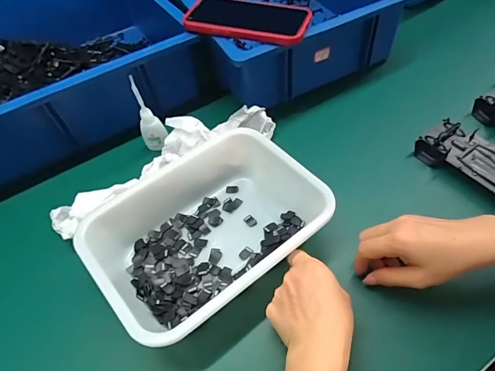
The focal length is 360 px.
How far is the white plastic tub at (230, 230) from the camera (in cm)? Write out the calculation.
Opposite edges: (107, 302), (291, 156)
Real span ≈ 26.9 cm
Span in the image = √((291 - 107)² + (302 - 156)²) = 235 px
Depth = focal length · real span / span in the image = 360 · 26.9 / 235 = 41.2 cm
